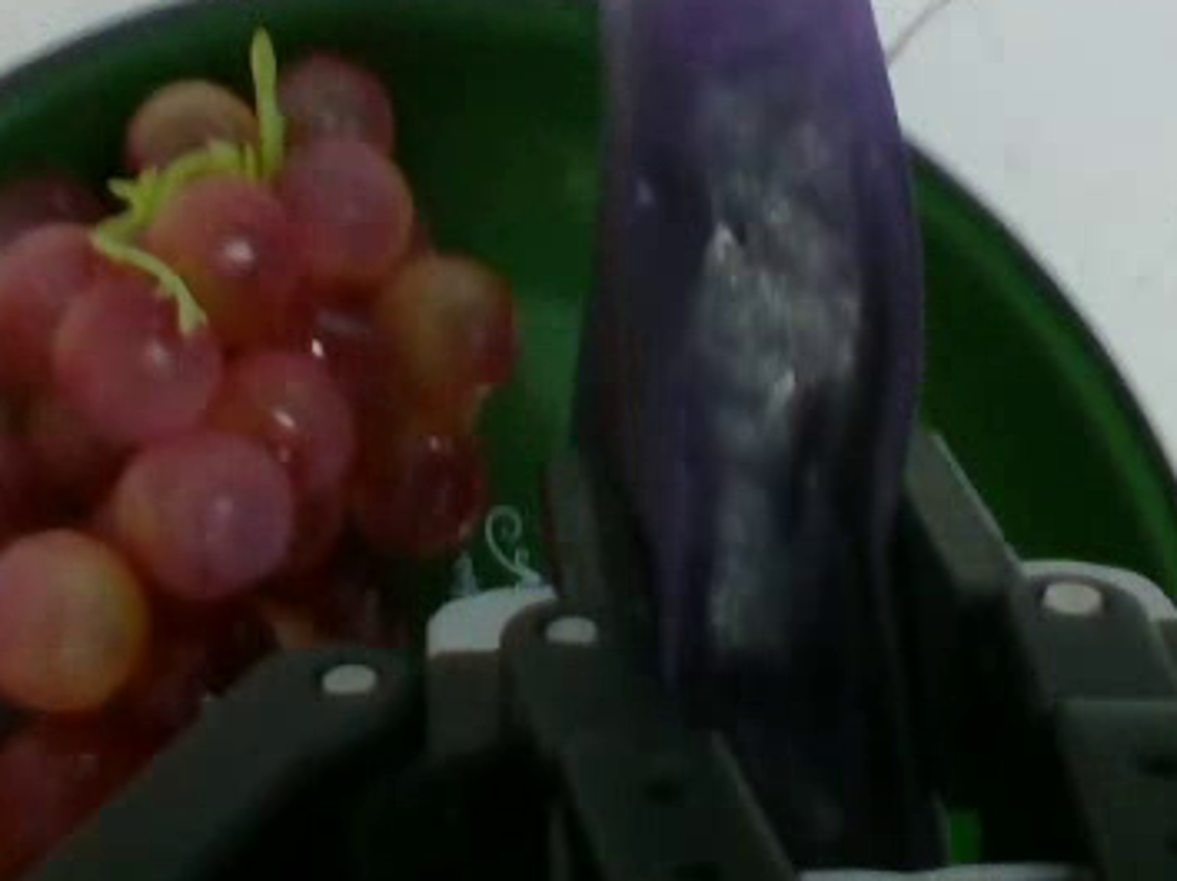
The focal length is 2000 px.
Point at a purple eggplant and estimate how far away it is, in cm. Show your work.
Pixel: (756, 304)
Endpoints: (604, 201), (910, 194)
Span in the image = √((910 − 604)² + (201 − 194)²) = 306 px
Actual span ≈ 2.6 cm
Distance from the camera = focal length × actual span / span in the image = 2000 × 2.6 / 306 = 17.0 cm
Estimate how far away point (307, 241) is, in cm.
26.3
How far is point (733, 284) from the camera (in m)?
0.167
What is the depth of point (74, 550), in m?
0.227
